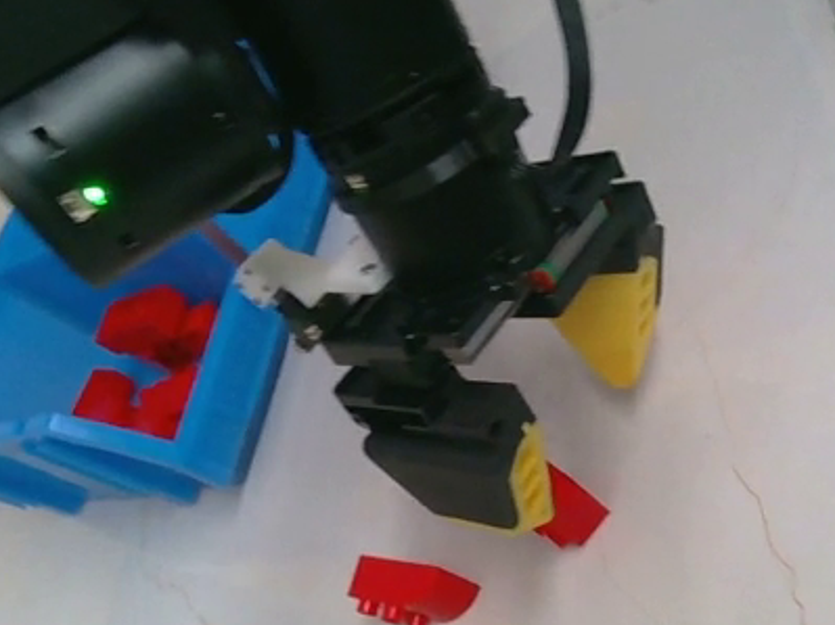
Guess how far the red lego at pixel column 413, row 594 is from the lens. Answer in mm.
342 mm.

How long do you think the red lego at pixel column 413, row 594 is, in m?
0.051 m.

